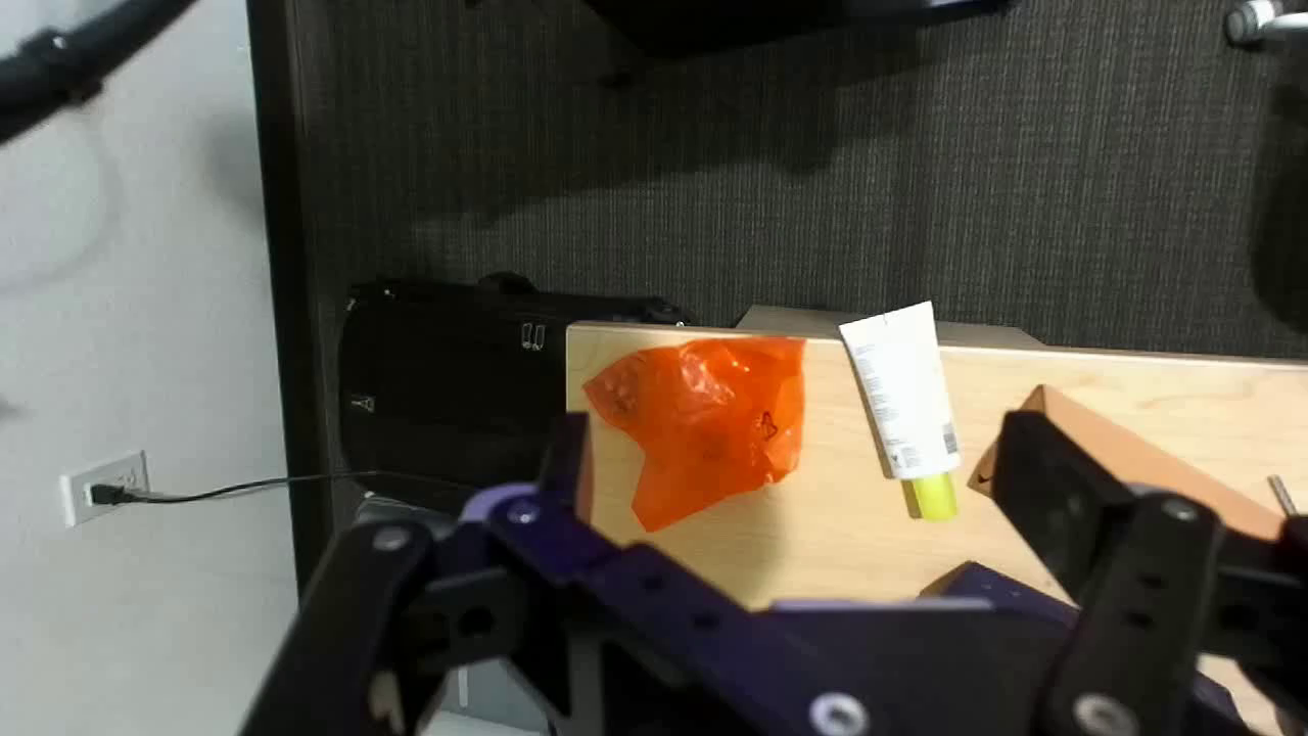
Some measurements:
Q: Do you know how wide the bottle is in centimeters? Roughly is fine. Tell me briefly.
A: I'd put it at 5 centimetres.
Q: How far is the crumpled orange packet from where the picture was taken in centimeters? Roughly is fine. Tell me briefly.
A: Its depth is about 47 centimetres.
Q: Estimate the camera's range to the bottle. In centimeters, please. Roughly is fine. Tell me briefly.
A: Roughly 44 centimetres from the viewpoint.
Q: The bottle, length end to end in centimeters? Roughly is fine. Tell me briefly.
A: Looks like 13 centimetres.
